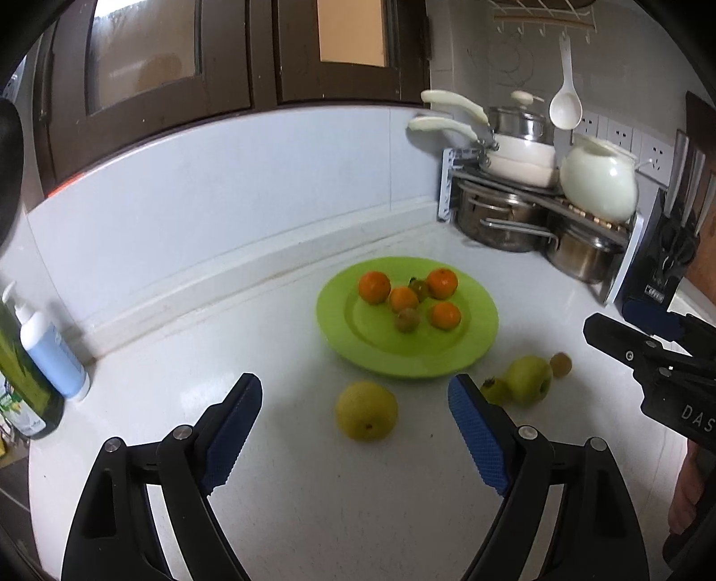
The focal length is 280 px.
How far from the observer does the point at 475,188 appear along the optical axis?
16.98 inches

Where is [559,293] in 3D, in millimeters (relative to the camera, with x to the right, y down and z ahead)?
(334, -16, 360)

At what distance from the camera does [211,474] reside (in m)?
0.060

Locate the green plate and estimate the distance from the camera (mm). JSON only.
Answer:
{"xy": [477, 344], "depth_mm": 272}

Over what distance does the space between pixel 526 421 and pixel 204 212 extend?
1.469 ft

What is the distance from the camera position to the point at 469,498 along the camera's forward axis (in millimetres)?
162

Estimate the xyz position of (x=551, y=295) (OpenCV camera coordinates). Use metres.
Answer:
(0.313, -0.014, 0.360)

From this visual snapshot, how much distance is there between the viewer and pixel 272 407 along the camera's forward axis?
24.1cm

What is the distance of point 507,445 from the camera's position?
0.065 m

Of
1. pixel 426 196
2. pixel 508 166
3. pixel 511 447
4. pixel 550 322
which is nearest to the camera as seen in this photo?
pixel 511 447

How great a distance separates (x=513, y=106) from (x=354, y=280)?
0.463m

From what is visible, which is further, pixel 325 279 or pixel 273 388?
pixel 325 279

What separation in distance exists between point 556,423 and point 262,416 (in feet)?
0.948

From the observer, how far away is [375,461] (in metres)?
0.198

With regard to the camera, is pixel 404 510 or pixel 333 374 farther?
pixel 333 374

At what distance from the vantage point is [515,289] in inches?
14.67

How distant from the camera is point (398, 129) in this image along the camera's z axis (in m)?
0.419

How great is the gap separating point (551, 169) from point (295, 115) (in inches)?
17.41
